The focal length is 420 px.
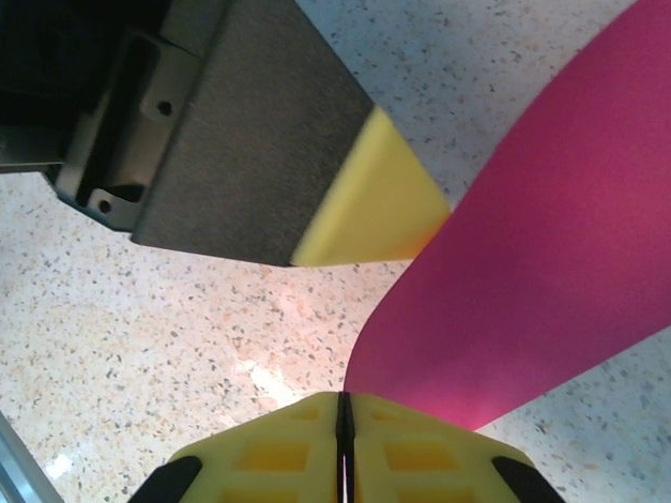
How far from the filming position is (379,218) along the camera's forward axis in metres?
0.090

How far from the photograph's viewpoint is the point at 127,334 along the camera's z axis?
0.727ft

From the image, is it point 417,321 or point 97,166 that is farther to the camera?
point 417,321

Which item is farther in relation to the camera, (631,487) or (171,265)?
(171,265)

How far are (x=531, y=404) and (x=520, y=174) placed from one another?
8.3 cm

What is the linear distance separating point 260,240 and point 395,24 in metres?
0.153

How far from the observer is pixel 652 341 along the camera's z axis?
5.32 inches

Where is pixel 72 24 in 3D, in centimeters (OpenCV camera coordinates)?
(-4.7, -4.0, 7.4)

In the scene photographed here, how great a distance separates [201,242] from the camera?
8.8 centimetres

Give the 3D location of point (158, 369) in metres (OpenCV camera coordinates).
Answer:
(-0.089, 0.060, 0.210)

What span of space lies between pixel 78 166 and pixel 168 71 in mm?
29

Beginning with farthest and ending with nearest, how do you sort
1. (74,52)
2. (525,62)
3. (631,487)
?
1. (525,62)
2. (631,487)
3. (74,52)

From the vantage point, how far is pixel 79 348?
23.3cm

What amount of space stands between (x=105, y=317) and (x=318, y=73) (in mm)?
208

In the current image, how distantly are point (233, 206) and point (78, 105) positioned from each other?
0.039m

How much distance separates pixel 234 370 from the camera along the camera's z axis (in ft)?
0.633

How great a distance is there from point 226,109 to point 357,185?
2.9cm

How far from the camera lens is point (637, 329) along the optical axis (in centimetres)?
13.5

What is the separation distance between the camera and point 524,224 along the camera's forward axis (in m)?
0.151

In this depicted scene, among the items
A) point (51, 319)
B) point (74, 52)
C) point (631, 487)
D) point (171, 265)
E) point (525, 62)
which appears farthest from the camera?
point (51, 319)

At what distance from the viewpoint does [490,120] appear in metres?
0.168

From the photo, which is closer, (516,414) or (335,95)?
(335,95)

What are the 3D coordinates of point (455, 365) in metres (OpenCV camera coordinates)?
(0.044, 0.042, 0.153)
